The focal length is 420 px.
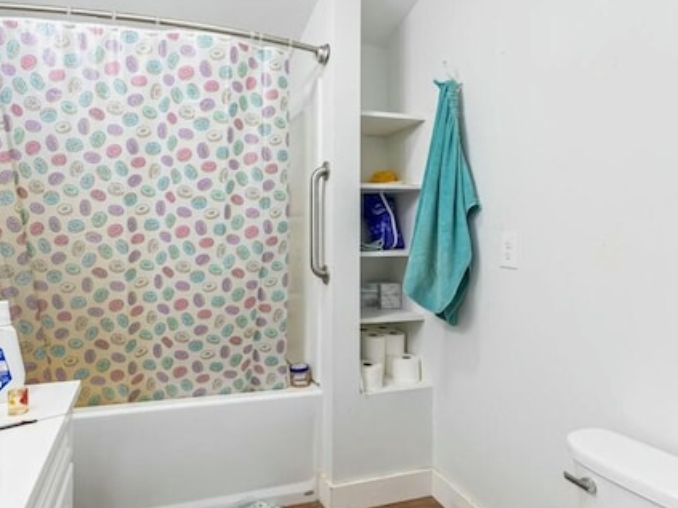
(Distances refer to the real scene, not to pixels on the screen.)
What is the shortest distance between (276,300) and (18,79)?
1.25 meters

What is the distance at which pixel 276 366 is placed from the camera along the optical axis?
1.77 meters

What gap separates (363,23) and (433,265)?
124 cm

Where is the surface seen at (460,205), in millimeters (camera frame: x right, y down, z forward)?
(419, -175, 1604)

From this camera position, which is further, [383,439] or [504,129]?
[383,439]

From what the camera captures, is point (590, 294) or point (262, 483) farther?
point (262, 483)

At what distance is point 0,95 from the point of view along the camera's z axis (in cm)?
128

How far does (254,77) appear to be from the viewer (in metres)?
1.66

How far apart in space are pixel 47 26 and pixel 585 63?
1709 millimetres

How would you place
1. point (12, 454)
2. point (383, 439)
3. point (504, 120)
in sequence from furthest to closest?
point (383, 439) → point (504, 120) → point (12, 454)

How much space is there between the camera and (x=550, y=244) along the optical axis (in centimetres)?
138

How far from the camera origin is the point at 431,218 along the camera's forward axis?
1.65m

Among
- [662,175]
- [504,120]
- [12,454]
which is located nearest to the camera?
[12,454]

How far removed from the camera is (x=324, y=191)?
1776 mm

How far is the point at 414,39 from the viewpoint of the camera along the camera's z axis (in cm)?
200

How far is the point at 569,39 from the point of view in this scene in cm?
130

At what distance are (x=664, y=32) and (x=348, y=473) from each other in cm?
169

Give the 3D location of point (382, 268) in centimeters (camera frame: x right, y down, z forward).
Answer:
(19, 7, 215)

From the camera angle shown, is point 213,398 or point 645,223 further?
point 213,398

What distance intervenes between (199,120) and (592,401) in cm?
154

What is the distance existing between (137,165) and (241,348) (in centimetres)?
83

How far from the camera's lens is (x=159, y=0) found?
171 cm

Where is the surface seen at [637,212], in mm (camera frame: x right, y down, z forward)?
(707, -104, 1157)
